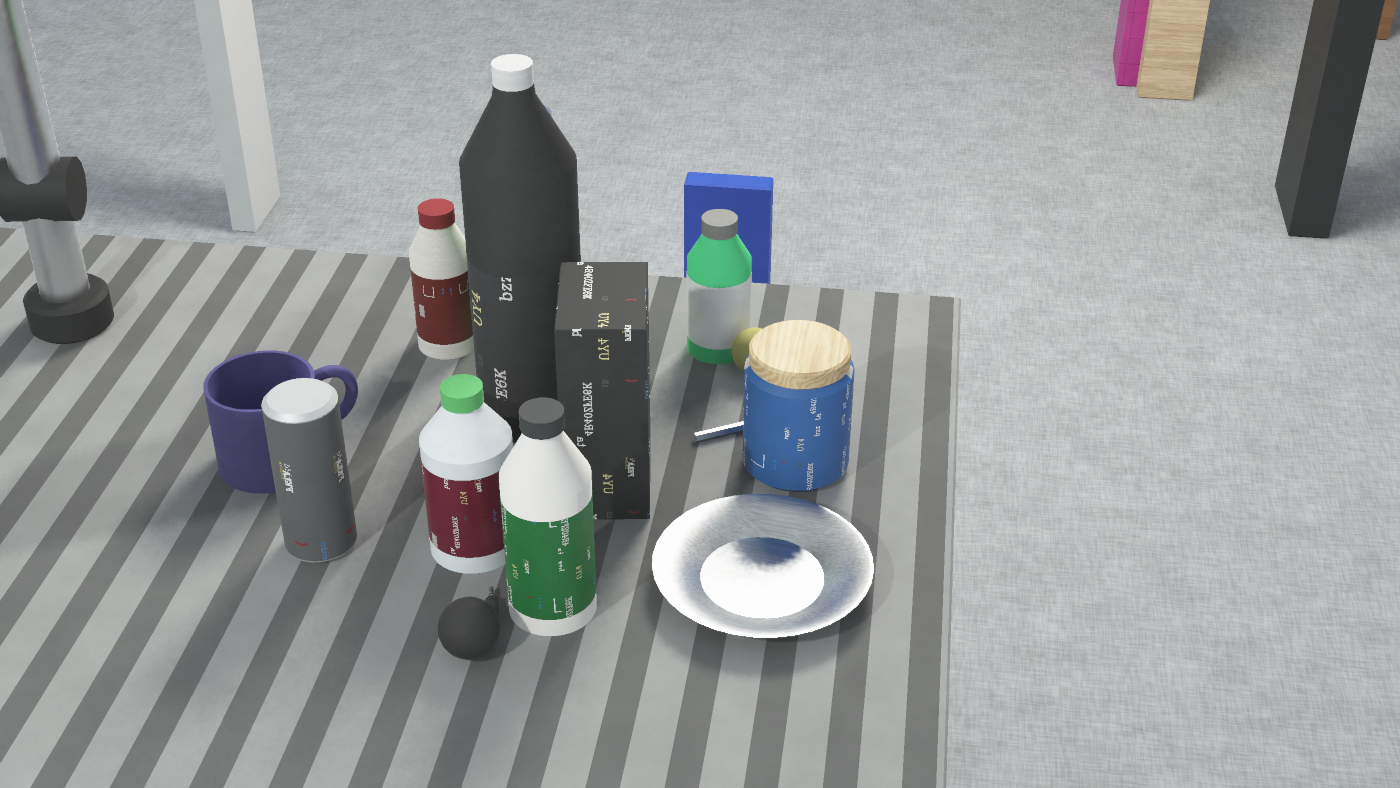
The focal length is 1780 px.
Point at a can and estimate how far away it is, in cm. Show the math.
Pixel: (310, 469)
Opposite edges: (296, 379), (326, 561)
Span in the image = √((326 - 296)² + (561 - 379)²) = 184 px
Real span ≈ 13.9 cm
Depth = focal length × real span / span in the image = 1780 × 13.9 / 184 = 134.5 cm
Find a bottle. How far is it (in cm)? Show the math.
Pixel: (517, 238)
Opposite edges: (466, 252), (579, 242)
Span in the image = √((579 - 466)² + (252 - 242)²) = 113 px
Real span ≈ 8.6 cm
Depth = focal length × real span / span in the image = 1780 × 8.6 / 113 = 135.5 cm
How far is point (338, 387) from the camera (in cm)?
150.0
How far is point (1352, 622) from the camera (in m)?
2.299
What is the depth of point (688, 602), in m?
1.258
